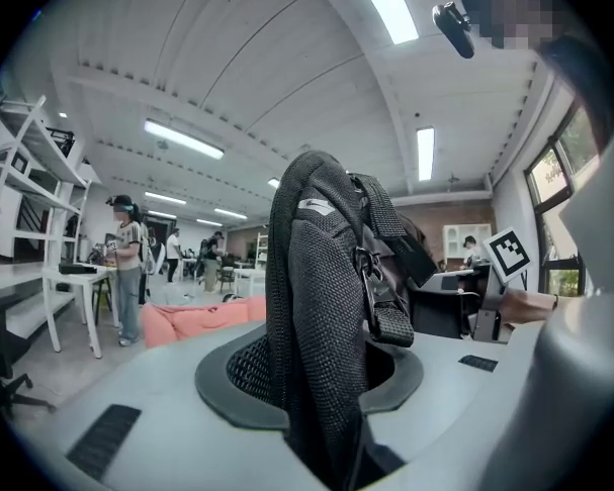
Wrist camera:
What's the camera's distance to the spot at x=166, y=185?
About 3.443 metres.
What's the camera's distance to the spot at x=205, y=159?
About 2.538 metres.
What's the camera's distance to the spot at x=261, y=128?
About 1.893 metres.
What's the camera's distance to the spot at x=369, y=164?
About 2.579 metres.
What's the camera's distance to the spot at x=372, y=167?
About 2.652 metres.
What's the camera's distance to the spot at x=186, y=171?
About 2.882 metres.
